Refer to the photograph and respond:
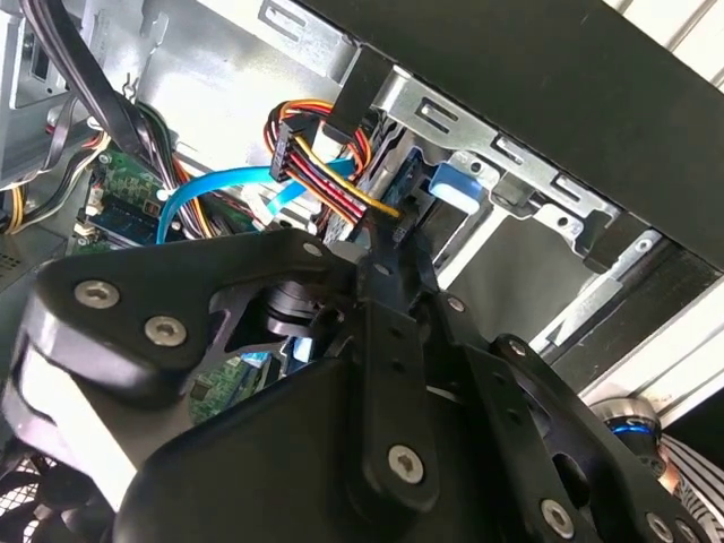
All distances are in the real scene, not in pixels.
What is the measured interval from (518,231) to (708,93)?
0.14 meters

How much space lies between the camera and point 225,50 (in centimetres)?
27.3

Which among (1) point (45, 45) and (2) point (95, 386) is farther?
(1) point (45, 45)

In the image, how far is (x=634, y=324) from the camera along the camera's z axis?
0.491ft

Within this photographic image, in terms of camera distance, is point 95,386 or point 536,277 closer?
point 95,386

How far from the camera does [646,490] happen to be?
8.6 centimetres

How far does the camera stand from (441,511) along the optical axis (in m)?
0.07

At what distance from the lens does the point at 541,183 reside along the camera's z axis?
13.2 centimetres

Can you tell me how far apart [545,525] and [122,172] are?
31.7 centimetres

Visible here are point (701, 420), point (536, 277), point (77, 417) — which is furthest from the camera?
point (701, 420)

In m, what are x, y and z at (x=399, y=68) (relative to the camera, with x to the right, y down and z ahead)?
(0.010, -0.052, 0.116)

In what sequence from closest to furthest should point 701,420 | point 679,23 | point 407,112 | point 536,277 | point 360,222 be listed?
1. point 407,112
2. point 360,222
3. point 536,277
4. point 679,23
5. point 701,420

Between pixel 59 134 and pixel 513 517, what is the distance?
251 millimetres

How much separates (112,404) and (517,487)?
0.06m

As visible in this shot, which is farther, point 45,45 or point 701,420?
point 701,420

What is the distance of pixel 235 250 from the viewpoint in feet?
0.32

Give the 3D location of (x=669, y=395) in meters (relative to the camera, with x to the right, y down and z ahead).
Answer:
(0.282, 0.115, 0.405)

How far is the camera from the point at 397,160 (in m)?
0.16

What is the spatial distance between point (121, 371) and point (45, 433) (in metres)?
0.02

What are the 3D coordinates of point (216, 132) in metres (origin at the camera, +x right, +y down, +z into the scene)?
(-0.096, -0.092, 0.301)

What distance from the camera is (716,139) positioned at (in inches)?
4.65

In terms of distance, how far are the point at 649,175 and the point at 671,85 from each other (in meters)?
0.02

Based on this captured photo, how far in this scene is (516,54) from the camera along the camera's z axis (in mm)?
110
